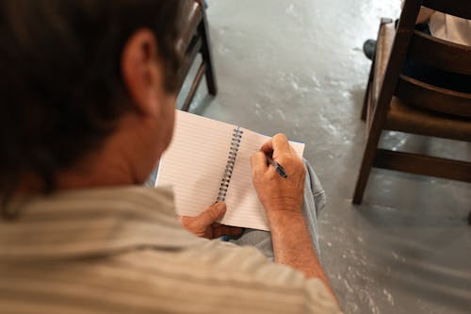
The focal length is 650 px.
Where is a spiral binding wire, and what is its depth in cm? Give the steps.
Pixel: (230, 164)
Edge pixels: (219, 201), (238, 127)
Size in pixels = √((238 − 219)² + (201 − 127)²) = 76 px
Real size ≈ 15.6 cm
Distance = focal length × real size ÷ size in pixels = 650 × 15.6 ÷ 76 = 133.4 cm
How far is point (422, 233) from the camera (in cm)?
181.8
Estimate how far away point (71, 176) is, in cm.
82.6
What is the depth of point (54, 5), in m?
0.777
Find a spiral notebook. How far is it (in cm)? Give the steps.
Pixel: (214, 169)
Edge pixels: (174, 129), (268, 229)
Size in pixels = √((268 − 174)² + (229 − 129)²) = 137 px
Real size ≈ 28.0 cm
Distance = focal length × real size ÷ size in pixels = 650 × 28.0 ÷ 137 = 132.8 cm
